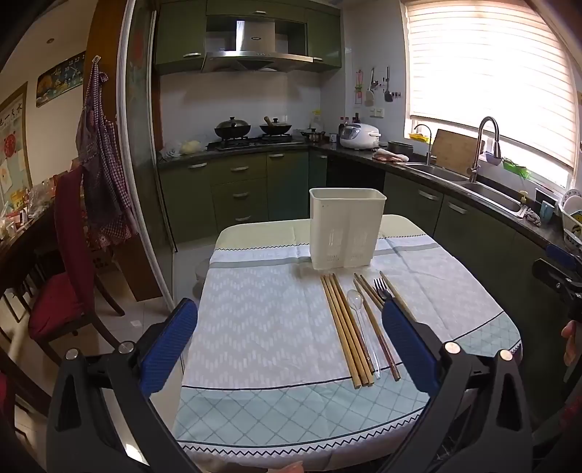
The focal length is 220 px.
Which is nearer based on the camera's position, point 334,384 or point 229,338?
point 334,384

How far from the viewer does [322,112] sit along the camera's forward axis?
7.265ft

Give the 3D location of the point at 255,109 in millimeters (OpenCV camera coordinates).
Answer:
(-333, -1306, 1979)

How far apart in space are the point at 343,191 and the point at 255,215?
5.159ft

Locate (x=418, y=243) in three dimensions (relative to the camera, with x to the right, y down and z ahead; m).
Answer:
(0.356, 0.013, 0.544)

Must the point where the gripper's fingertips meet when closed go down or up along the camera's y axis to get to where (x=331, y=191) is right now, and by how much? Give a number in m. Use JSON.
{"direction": "up", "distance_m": 0.130}

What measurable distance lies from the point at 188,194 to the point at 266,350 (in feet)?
5.249

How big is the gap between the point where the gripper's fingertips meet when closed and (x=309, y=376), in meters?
0.197

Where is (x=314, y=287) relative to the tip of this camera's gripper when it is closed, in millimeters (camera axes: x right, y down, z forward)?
(49, 58, 283)

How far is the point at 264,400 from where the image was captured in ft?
0.739

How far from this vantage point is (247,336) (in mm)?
317

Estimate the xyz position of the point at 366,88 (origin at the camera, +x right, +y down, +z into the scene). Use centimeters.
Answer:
(72.6, -140.5, 165.7)

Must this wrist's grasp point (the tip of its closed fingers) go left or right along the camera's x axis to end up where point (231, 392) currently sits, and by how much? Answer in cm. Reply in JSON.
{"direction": "left", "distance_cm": 7.4}

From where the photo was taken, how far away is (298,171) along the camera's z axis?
1912 millimetres

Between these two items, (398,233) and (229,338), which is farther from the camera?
(398,233)

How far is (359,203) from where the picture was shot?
388mm

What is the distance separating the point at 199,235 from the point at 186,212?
24.3 cm

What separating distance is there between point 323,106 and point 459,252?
6.878 feet

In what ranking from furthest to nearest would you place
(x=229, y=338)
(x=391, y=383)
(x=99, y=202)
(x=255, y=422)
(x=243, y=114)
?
(x=243, y=114) > (x=99, y=202) > (x=229, y=338) > (x=391, y=383) > (x=255, y=422)

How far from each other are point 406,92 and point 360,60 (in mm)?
658

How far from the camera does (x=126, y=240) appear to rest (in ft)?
3.436

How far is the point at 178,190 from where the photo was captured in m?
1.560

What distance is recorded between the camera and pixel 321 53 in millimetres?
1573

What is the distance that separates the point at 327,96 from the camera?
6.769 ft

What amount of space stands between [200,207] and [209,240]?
1.048ft

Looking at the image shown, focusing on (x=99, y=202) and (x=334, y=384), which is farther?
(x=99, y=202)

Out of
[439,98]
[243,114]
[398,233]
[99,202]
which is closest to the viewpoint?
[398,233]
